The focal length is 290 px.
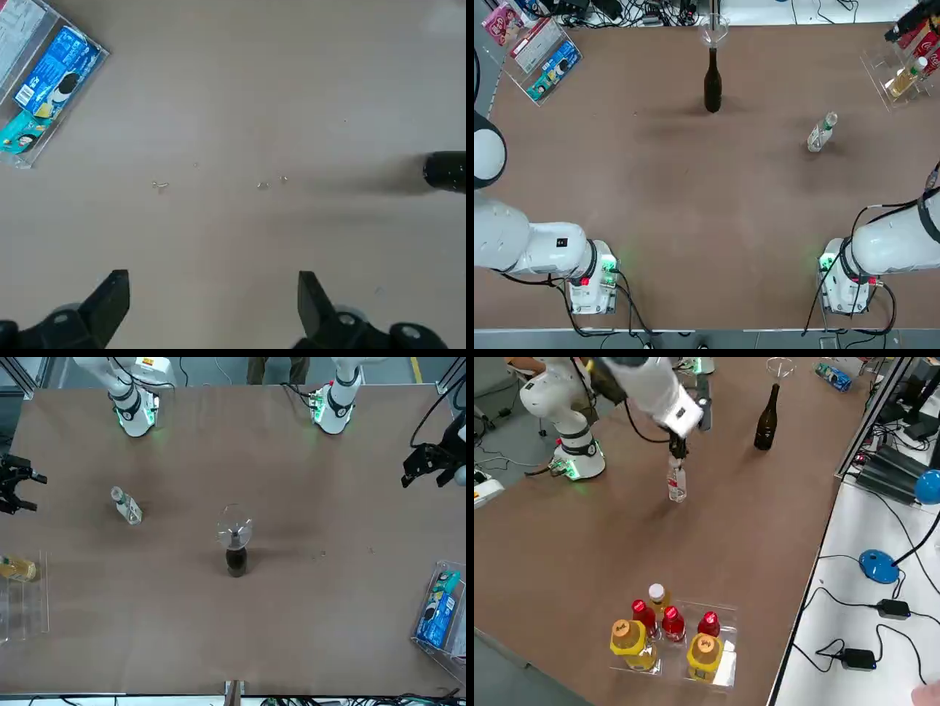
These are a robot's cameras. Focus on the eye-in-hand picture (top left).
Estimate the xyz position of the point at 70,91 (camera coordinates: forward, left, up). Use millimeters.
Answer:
(604, 336, 172)

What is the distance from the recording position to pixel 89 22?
616 mm

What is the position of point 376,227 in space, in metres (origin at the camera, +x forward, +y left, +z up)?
(0.663, -0.326, -0.120)

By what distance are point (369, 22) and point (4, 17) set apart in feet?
2.220

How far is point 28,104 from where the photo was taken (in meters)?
0.564

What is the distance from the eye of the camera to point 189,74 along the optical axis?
2.063ft

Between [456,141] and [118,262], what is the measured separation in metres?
0.805

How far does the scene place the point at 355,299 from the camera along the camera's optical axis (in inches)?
26.68

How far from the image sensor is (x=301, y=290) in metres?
0.130

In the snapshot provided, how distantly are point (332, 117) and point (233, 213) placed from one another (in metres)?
0.304

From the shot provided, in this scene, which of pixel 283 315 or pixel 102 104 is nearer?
pixel 102 104

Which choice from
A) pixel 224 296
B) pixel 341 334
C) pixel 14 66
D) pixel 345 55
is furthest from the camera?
pixel 224 296

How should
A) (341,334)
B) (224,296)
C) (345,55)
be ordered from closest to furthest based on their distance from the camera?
(341,334) < (345,55) < (224,296)

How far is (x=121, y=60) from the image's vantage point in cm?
62.4

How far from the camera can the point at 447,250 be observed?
0.669 m

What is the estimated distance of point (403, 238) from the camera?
0.666 m

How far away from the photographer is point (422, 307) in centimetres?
68.1

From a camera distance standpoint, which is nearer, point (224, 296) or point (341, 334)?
point (341, 334)

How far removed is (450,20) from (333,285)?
628mm

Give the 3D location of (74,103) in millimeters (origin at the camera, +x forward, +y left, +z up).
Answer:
(631, 342, 154)

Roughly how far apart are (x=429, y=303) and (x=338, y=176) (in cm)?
38.0

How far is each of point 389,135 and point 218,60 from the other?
406 millimetres
